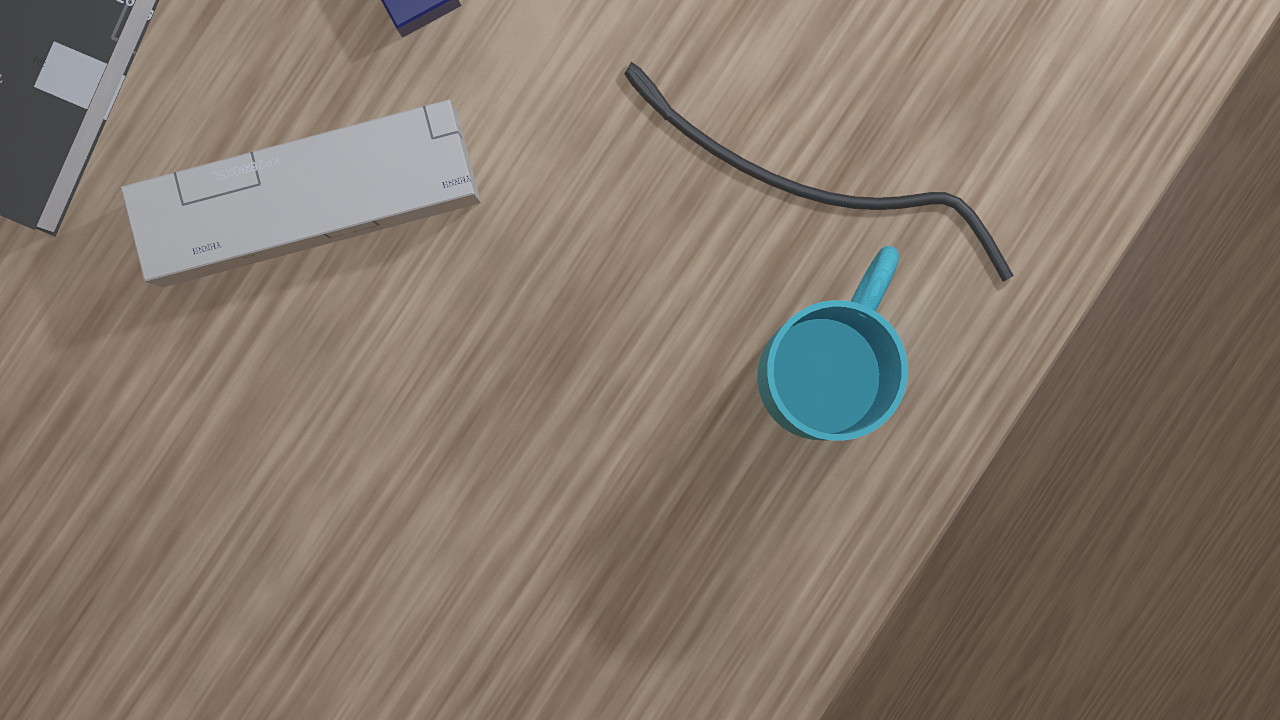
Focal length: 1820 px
In this picture, how far from the camera is the mug at (837, 363), in inches? No need to be exact. Tell me briefly.
Around 37 inches.
point (988, 481) further from lens than point (1158, 36)
Yes.
How far does the box at (300, 194) lie from the point of view of this shot, in inches? No need to be exact. Tell me briefly.
It's roughly 36 inches from the lens.
Please compute the straight-line distance between point (349, 165) and the box at (300, 194). Use inches. No need to be exact. Tell me briefly.
They're about 1 inch apart.
How far away from the viewer does point (698, 48) sit, in inches? No need to be exact. Tell me briefly.
38 inches, roughly.
